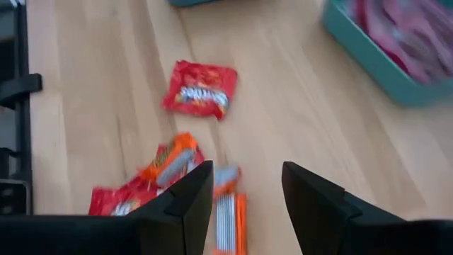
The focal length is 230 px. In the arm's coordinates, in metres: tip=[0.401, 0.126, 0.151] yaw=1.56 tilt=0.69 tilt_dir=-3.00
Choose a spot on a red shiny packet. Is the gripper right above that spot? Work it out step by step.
Red shiny packet: pixel (199, 96)
Spot straight below the gripper: (255, 189)
Gap right in the image ≈ -0.065 m
Gap up in the image ≈ 0.108 m
Image right, in the arm's axes = (cos(yaw), sin(yaw)) = (cos(1.56), sin(1.56)) = (0.011, 1.000)
Image up, in the arm's axes = (-sin(yaw), cos(yaw)) = (-1.000, 0.011)
Move = gap right · image right + gap up · image up = -0.065 · (0.011, 1.000) + 0.108 · (-1.000, 0.011) = (-0.109, -0.064) m
New position = tip + move = (0.401, 0.126) + (-0.109, -0.064) = (0.292, 0.062) m
Distance to move = √((-0.109)² + (-0.064)²) = 0.126 m
Lined up (within 0.02 m)? 0.126 ≥ 0.02, so no
